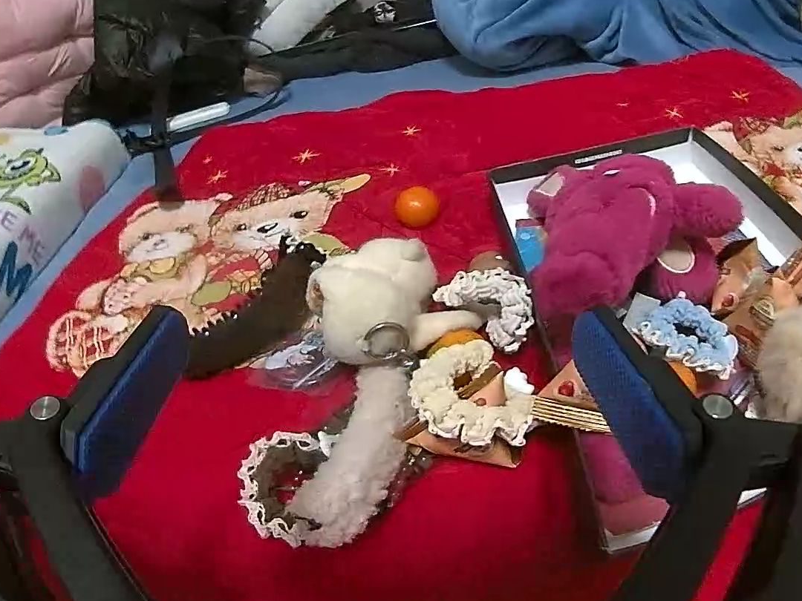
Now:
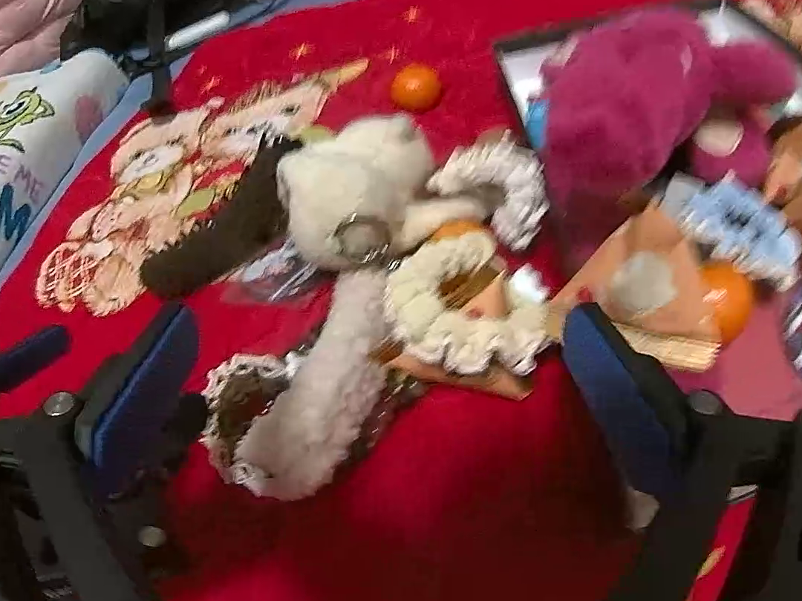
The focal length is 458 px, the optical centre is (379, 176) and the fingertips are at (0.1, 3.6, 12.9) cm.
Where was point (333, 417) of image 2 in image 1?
[368, 481]
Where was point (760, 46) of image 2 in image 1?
[716, 185]
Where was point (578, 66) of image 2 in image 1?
[563, 200]
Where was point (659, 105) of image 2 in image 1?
[628, 238]
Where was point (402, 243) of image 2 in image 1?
[415, 346]
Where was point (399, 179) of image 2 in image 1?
[412, 293]
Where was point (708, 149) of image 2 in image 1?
[666, 271]
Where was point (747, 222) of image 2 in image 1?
[695, 330]
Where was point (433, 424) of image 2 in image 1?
[442, 488]
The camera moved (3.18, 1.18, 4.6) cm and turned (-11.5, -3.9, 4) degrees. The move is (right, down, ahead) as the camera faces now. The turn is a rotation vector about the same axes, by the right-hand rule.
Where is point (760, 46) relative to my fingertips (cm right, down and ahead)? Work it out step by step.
Match in image 1: (716, 185)
Lens distortion: too large to triangulate
Estimated depth ≈ 15.2 cm
Right of the camera ≈ 17.9 cm
Down from the camera ≈ -6.1 cm
Offset = (right, down, depth) − fingertips = (17.9, -6.1, 15.2) − (0.1, 3.6, 12.9) = (17.8, -9.7, 2.3) cm
Between the fingers? no
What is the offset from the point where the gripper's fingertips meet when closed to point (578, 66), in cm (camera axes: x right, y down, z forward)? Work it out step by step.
Match in image 1: (563, 200)
Lens distortion: too large to triangulate
Estimated depth ≈ 12.7 cm
Right of the camera ≈ 6.1 cm
Down from the camera ≈ -3.3 cm
Offset = (right, down, depth) − fingertips = (6.1, -3.3, 12.7) − (0.1, 3.6, 12.9) = (6.0, -6.9, -0.2) cm
Between the fingers? no
